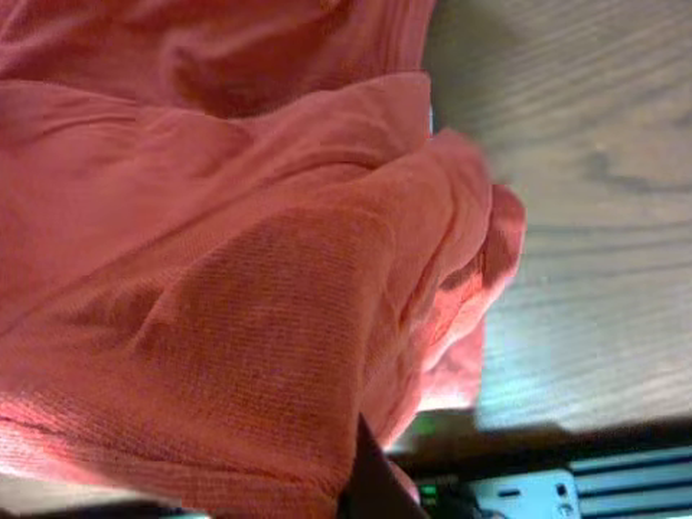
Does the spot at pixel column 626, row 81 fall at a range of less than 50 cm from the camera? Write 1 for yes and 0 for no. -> 1
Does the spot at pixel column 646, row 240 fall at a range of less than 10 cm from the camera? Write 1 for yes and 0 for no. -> 0
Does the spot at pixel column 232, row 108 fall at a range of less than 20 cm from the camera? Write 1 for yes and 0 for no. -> 0
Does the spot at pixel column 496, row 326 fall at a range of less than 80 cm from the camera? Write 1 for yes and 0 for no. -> 1
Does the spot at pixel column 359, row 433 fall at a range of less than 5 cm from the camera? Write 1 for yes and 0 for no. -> 0
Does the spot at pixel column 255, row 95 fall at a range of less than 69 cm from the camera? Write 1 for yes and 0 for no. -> 1
